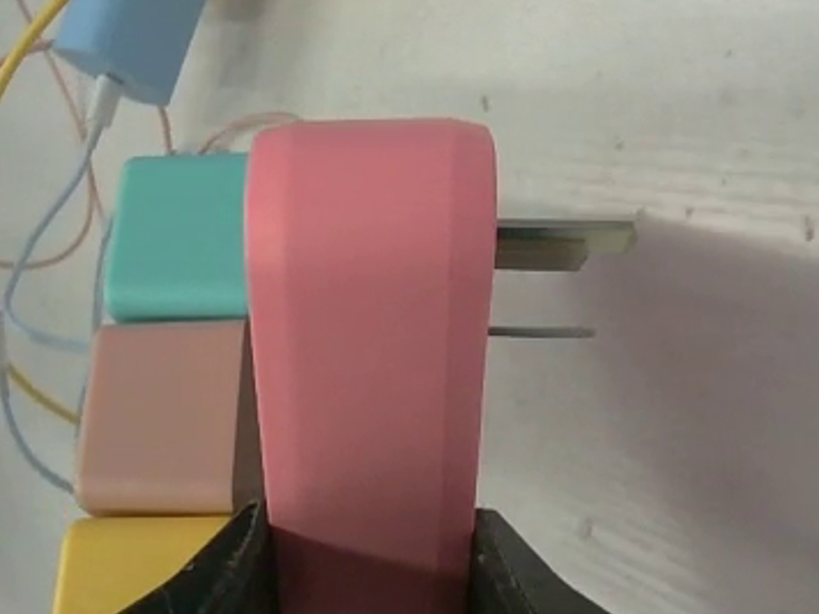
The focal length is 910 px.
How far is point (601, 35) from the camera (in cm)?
24.1
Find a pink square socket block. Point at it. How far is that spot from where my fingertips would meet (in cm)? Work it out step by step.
Where the fingertips would meet: pixel (373, 530), depth ≈ 14.9 cm
Pink square socket block: pixel (371, 217), depth ≈ 10.6 cm
Ahead = object depth - fingertip depth = 10.6 - 14.9 = -4.3 cm
Right of the fingertips ≈ 0.0 cm
Down from the fingertips ≈ -4.2 cm
Straight-line distance = √(ahead² + right² + down²) = √((-4.3)² + 0.0² + (-4.2)²) = 6.0 cm
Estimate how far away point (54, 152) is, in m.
0.481
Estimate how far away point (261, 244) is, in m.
0.108
